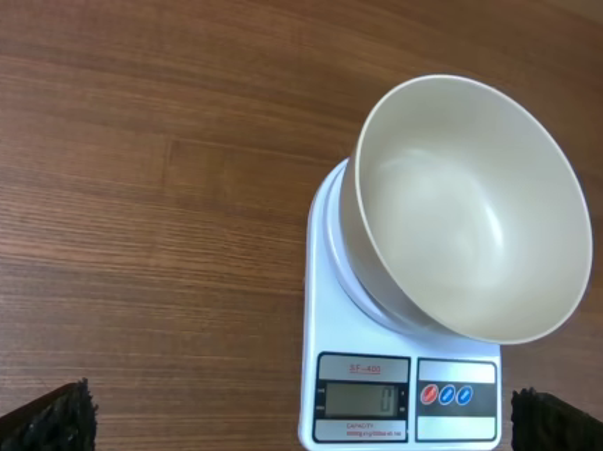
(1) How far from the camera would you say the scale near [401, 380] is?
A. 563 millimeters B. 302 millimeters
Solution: B.
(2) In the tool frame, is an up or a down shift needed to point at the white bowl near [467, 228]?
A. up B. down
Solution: B.
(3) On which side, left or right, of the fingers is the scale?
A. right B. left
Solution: A.
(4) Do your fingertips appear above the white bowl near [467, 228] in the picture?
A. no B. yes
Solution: A.
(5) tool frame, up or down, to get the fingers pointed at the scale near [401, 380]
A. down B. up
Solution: A.
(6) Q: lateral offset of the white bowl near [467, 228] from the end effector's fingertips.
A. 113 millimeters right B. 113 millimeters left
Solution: A.
